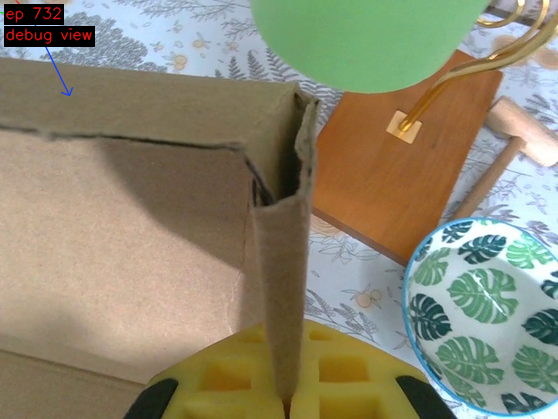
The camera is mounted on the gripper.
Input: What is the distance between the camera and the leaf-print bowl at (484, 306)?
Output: 26.1 cm
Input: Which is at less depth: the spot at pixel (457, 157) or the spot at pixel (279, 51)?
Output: the spot at pixel (279, 51)
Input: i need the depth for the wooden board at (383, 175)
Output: 28.0 cm
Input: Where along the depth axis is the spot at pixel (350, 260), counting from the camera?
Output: 27.5 cm
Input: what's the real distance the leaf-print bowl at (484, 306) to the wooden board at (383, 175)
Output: 12.7 cm
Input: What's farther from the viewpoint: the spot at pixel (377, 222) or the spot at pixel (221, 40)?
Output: the spot at pixel (221, 40)
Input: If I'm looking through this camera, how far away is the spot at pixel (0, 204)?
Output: 11.1 cm
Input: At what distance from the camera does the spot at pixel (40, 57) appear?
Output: 30.8 cm
